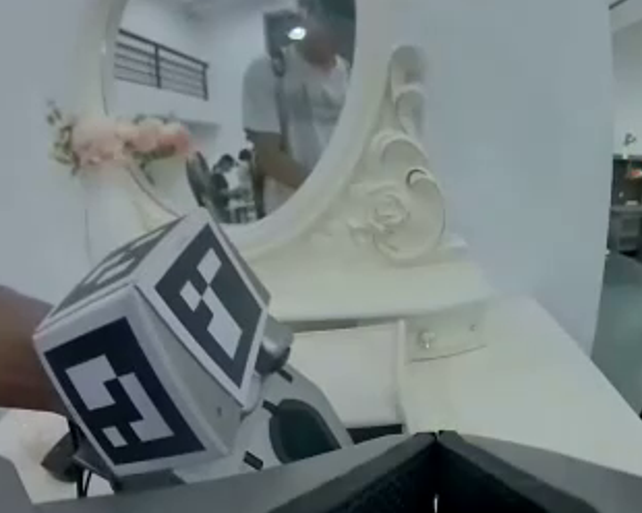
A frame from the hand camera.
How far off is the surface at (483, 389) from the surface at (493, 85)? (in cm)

42.6 centimeters

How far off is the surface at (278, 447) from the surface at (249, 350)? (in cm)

6.4 centimeters

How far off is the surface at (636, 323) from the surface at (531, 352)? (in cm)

195.6 centimeters

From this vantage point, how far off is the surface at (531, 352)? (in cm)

32.8 centimeters

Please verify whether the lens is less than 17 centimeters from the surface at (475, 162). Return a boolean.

False

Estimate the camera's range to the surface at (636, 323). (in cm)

128.0 centimeters

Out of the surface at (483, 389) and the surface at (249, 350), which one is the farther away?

The surface at (483, 389)

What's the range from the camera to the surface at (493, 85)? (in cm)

38.4 centimeters

